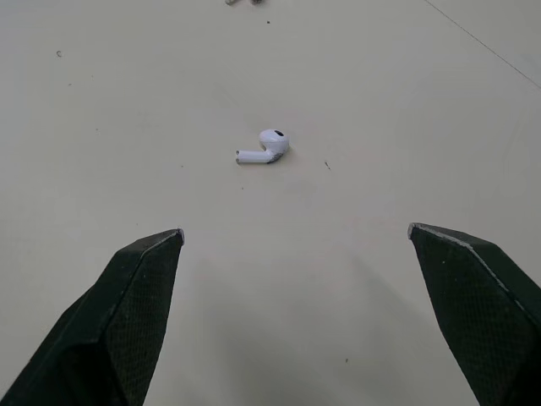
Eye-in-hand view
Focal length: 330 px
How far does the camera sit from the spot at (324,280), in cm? It's roughly 14.6 centimetres from the lens.
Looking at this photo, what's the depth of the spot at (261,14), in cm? That's 22.7 centimetres.
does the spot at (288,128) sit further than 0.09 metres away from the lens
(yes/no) Yes
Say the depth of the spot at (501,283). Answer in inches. Maybe 2.5 inches.
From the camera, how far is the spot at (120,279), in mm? It's roughly 66 millimetres from the lens.
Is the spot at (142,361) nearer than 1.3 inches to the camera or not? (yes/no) No
